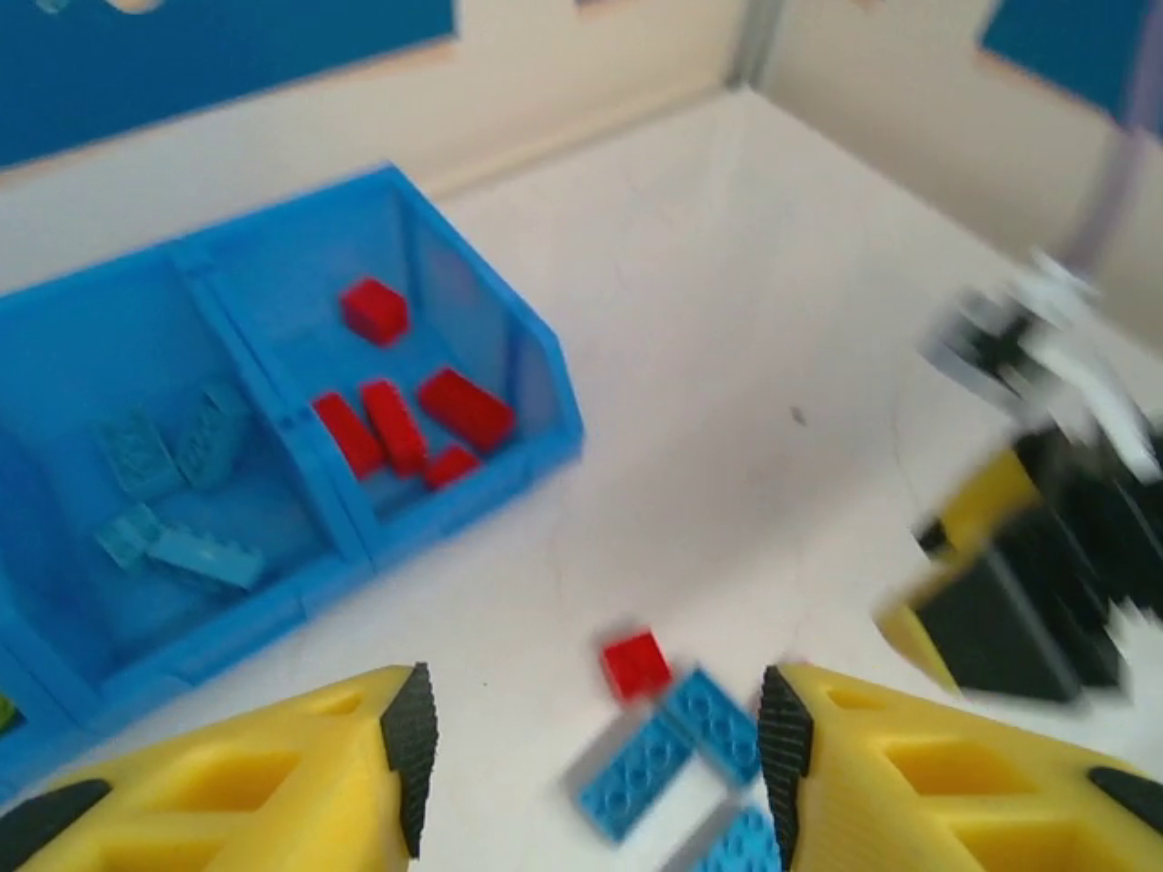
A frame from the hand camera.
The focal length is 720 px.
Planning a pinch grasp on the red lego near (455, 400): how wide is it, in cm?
about 3.5 cm
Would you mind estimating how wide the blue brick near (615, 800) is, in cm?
about 2.8 cm
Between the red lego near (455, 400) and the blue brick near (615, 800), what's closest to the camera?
the blue brick
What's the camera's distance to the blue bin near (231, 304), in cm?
about 41.8 cm
